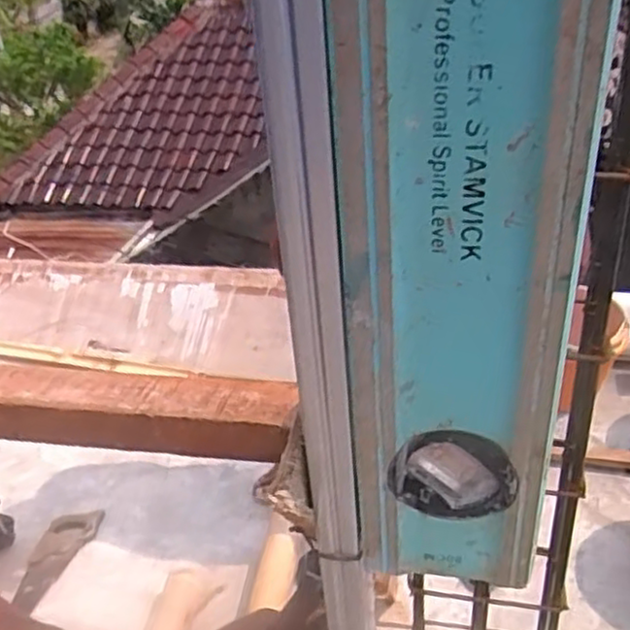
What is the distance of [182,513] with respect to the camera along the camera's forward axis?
70.10 inches

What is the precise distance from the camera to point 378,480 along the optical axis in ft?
0.758

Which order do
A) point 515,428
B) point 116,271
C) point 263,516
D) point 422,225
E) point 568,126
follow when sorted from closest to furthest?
point 568,126 < point 422,225 < point 515,428 < point 263,516 < point 116,271

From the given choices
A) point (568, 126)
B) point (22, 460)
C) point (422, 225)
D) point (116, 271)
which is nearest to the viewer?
point (568, 126)

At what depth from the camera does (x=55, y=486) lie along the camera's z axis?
1856mm

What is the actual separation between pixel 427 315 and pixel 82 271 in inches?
97.64

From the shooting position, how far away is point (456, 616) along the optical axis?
146.3 cm

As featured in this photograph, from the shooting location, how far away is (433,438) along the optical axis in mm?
219

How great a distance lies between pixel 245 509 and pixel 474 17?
5.660ft

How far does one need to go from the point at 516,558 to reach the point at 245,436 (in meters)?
0.138

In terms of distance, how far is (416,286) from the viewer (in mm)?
187

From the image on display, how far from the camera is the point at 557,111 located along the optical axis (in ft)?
0.496

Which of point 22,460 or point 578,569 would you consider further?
point 22,460

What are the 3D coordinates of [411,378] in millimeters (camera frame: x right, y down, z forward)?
(28, 19, 206)

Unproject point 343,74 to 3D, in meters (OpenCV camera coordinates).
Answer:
(0.006, -0.054, 0.157)

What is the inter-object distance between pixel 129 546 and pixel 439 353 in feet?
5.476

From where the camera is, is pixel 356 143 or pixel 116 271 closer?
pixel 356 143

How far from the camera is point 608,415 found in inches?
77.17

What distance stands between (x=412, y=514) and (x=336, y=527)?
0.030 metres

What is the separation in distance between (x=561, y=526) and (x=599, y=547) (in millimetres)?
1023

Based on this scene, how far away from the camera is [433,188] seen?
0.560 feet

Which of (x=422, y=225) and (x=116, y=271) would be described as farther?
(x=116, y=271)

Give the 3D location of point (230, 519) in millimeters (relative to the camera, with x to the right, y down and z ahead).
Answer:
(-208, 509, 1755)
